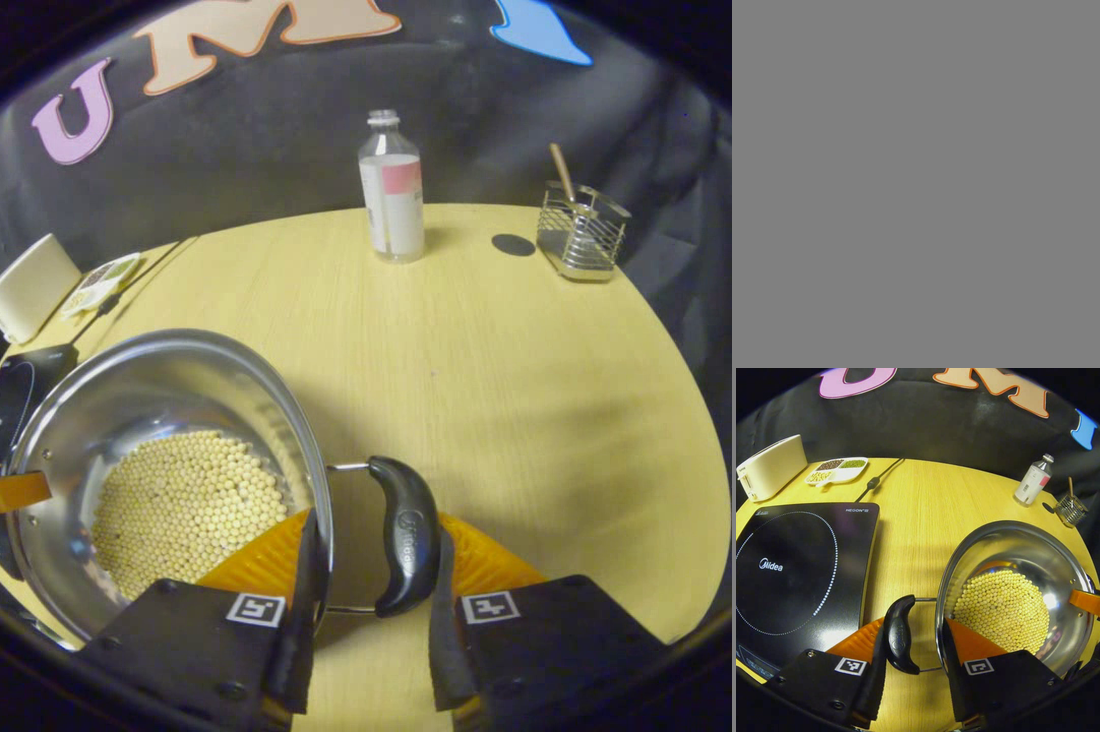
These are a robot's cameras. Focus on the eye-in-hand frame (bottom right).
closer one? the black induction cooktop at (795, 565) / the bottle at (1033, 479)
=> I'd say the black induction cooktop.
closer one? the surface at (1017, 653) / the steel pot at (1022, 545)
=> I'd say the surface at (1017, 653).
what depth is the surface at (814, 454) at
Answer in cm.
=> 36.5 cm, roughly.
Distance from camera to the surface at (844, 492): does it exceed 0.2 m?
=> yes
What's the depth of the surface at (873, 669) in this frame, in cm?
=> Roughly 6.4 cm.
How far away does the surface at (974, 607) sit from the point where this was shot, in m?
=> Depth: 0.191 m.
